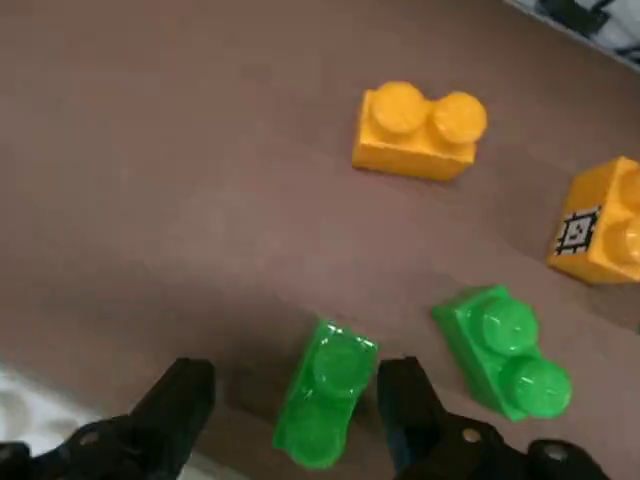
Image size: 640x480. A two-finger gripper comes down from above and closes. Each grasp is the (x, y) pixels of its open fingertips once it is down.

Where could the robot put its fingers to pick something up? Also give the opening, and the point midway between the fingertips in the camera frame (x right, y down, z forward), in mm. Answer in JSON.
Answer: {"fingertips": [[440, 376], [535, 310]], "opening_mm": 64, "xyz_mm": [88, 52, 204]}

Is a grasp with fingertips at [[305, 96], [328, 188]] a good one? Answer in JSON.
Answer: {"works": false, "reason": "misses"}

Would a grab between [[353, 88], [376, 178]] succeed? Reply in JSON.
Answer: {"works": true}

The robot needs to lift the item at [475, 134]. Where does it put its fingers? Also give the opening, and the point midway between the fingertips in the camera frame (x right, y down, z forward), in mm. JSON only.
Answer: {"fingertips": [[407, 191], [416, 85]], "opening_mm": 64, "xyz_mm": [50, -60, 218]}

